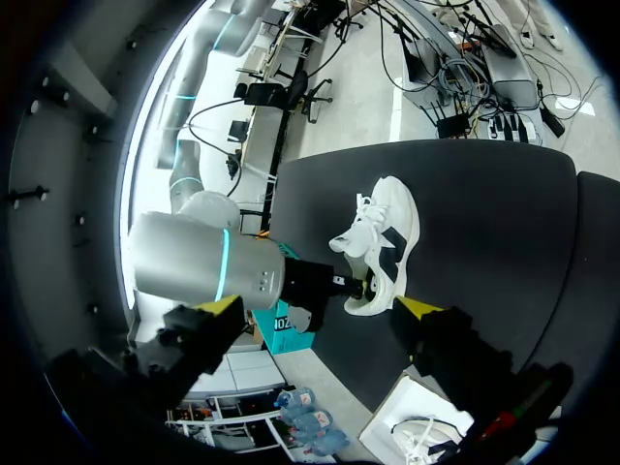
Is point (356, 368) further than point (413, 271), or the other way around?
point (356, 368)

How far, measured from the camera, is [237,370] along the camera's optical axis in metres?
2.46

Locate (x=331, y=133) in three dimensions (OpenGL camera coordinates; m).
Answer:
(0.192, 1.046, -2.082)

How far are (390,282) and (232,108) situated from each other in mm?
3416

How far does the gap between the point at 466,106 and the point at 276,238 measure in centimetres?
126.2

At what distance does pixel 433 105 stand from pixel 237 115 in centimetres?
292.7

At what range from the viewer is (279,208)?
41.06 inches

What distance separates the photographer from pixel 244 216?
3.23m

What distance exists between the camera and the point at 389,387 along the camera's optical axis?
0.36 m

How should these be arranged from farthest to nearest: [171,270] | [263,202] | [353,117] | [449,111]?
[263,202]
[353,117]
[449,111]
[171,270]

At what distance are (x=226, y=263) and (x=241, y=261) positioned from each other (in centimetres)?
1.8

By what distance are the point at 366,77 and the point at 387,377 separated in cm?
227.1

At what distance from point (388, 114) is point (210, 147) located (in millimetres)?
2583

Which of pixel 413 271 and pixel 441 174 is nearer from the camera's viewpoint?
pixel 441 174

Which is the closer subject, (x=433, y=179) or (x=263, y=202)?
(x=433, y=179)

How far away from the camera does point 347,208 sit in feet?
1.90

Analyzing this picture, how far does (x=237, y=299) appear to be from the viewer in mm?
97

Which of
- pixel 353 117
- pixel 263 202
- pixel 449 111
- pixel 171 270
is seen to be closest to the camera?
pixel 171 270

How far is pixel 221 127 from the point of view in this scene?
2691 millimetres

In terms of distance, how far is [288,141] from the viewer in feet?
10.37

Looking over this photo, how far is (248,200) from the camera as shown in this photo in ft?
10.64

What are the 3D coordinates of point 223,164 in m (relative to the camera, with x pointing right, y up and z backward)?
(-1.424, 0.996, -2.858)

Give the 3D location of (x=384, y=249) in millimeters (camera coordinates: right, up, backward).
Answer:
(127, -39, -357)
